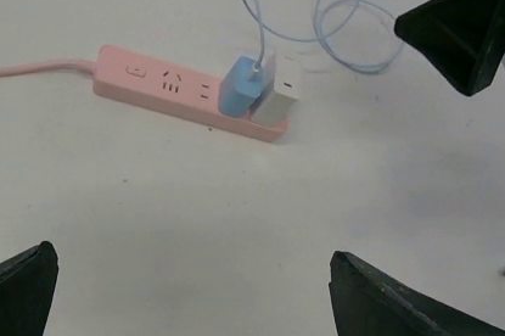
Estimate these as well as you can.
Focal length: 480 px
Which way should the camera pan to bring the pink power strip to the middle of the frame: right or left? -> left
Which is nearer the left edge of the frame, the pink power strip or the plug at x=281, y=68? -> the pink power strip
